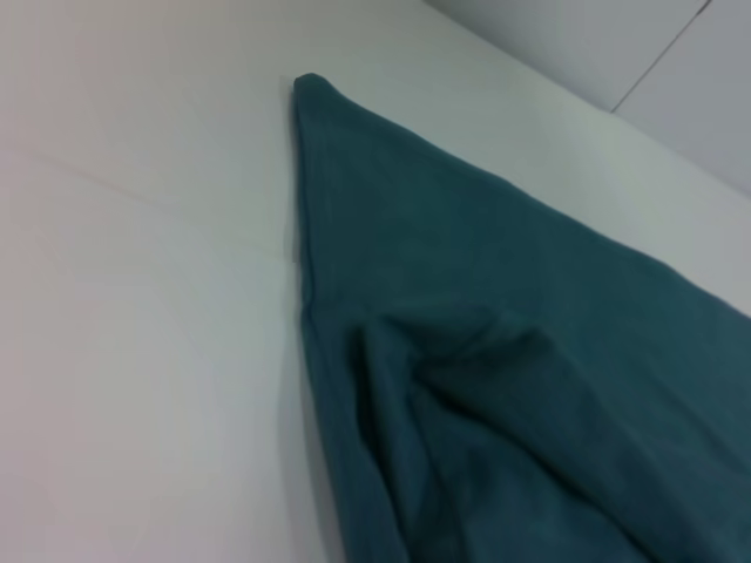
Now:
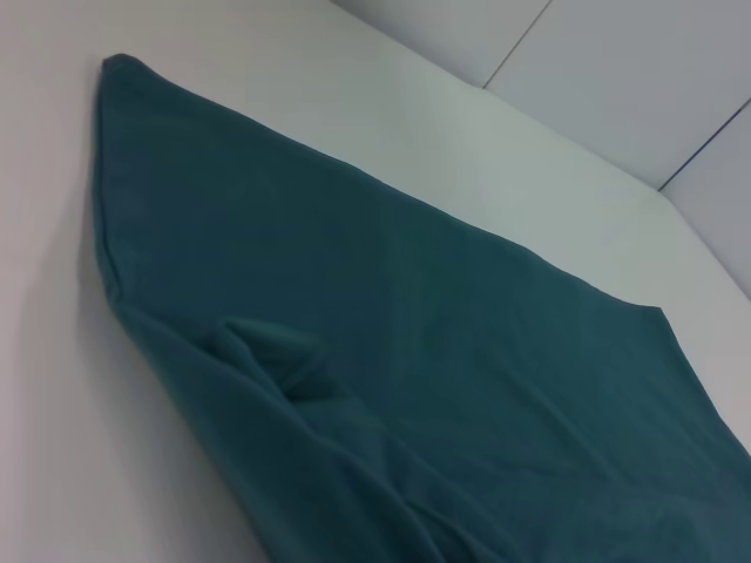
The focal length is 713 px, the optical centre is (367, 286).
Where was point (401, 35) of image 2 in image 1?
[534, 61]
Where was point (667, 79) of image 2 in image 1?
out of view
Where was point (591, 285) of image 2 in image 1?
[733, 307]
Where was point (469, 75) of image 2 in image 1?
[599, 100]
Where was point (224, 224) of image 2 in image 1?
[405, 227]
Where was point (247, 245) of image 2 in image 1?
[425, 247]
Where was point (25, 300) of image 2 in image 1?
[264, 281]
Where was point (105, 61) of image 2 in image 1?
[296, 80]
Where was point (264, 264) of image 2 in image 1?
[441, 264]
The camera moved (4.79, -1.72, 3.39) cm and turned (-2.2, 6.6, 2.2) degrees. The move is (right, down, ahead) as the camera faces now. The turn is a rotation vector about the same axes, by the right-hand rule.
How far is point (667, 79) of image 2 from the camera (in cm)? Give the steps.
In image 1: out of view, so can't triangulate
Depth ≈ 96.0 cm
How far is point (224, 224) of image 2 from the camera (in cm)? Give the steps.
In image 1: (405, 227)
Lens distortion: small
Corrected for the turn = (405, 227) rotated by (2.2, -6.6, -2.2) degrees = (320, 199)
Disparity in x = 320 − 224 = 96 px
Pixels from centre = 320 − 367 = -47 px
Depth = (focal length × move right − pixels from centre × move ahead) / disparity = (713 × 4.79 − (-47) × 3.39) / 96 = (3415.27 − (-159.33)) / 96 = 3574.6 / 96 = 37.2 cm
